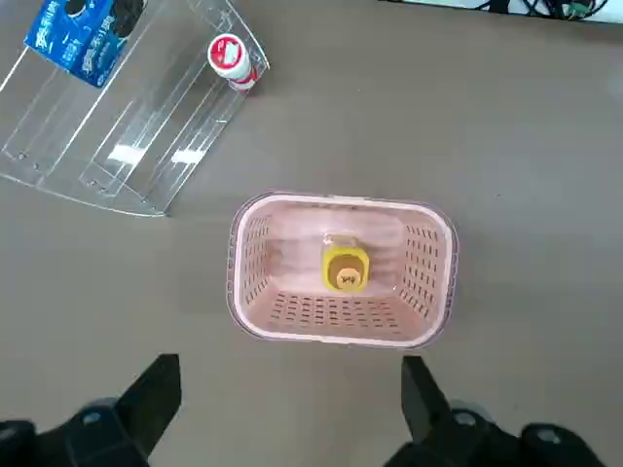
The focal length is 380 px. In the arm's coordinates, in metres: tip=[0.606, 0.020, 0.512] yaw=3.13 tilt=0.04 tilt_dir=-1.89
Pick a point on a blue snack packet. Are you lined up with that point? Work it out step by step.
Blue snack packet: pixel (81, 34)
Spot straight below the gripper: (309, 242)
Error right in the image ≈ -0.232 m
Error up in the image ≈ 0.242 m
Image right, in the arm's axes = (cos(yaw), sin(yaw)) = (cos(3.13), sin(3.13)) = (-1.000, 0.012)
Image up, in the arm's axes = (-sin(yaw), cos(yaw)) = (-0.012, -1.000)
Move = error right * image right + error up * image up = -0.232 * (-1.000, 0.012) + 0.242 * (-0.012, -1.000) = (0.229, -0.245) m
Goal = tip + move = (0.606, 0.020) + (0.229, -0.245) = (0.835, -0.225) m
Length of the move = sqrt(0.229^2 + (-0.245)^2) = 0.335 m
Lined up (within 0.02 m)? 0.335 >= 0.02, so no
